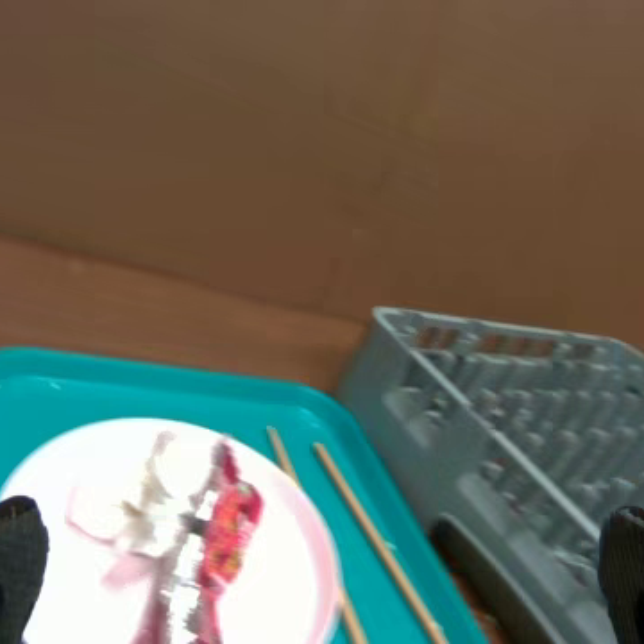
Query: how far r the fingers from the wrapper at (213, 539)
[centimetres]
Result: Approximately 22.8 cm.
